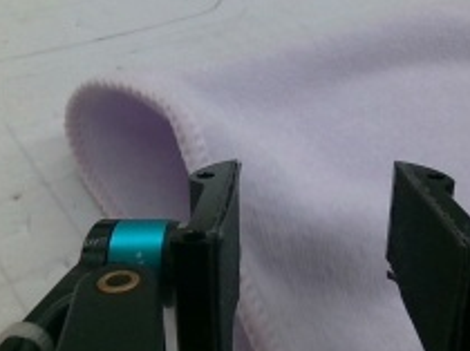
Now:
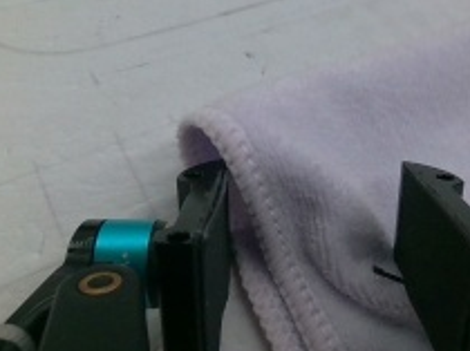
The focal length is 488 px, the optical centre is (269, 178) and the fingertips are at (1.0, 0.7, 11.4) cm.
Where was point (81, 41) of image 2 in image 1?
out of view
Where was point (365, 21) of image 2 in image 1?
[215, 45]
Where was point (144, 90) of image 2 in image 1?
[32, 94]
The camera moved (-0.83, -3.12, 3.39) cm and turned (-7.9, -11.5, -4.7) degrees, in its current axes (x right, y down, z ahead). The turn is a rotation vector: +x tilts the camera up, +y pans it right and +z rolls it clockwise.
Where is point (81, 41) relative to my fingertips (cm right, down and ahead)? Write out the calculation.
Same point in image 1: out of view, so can't triangulate
Estimated depth ~ 13.6 cm
Right of the camera = (x - centre x) * depth / focal length = (81 - 269) * 13.6 / 488 = -5.2 cm
Down from the camera = (y - centre y) * depth / focal length = (41 - 178) * 13.6 / 488 = -3.8 cm
From the fingertips = (right, down, depth) - fingertips = (-5.2, -3.8, 13.6) - (1.0, 0.7, 11.4) = (-6.2, -4.5, 2.2) cm
Would closing now pinch that exact spot? no
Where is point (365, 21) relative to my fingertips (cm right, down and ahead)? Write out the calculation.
Same point in image 1: (215, 45)
Lens distortion: small
With the camera's turn undone = (215, 45) rotated by (7.9, 11.5, 4.7) degrees = (328, -31)
Shift in y = -31 - 21 = -52 px
Pixels from centre = -31 - 178 = -209 px
Depth = (focal length * move down - pixels from centre * move ahead) / shift = (488 * (-3.12) - (-209) * 3.39) / (-52) = (-1522.56 - (-708.51)) / (-52) = -814.05 / (-52) = 15.7 cm
Right of the camera = (x - centre x) * depth / focal length = (365 - 269) * 15.7 / 488 = 3.1 cm
Down from the camera = (y - centre y) * depth / focal length = (21 - 178) * 15.7 / 488 = -5.1 cm
From the fingertips = (right, down, depth) - fingertips = (3.1, -5.1, 15.7) - (1.0, 0.7, 11.4) = (2.1, -5.8, 4.3) cm
Would closing now pinch that exact spot? no
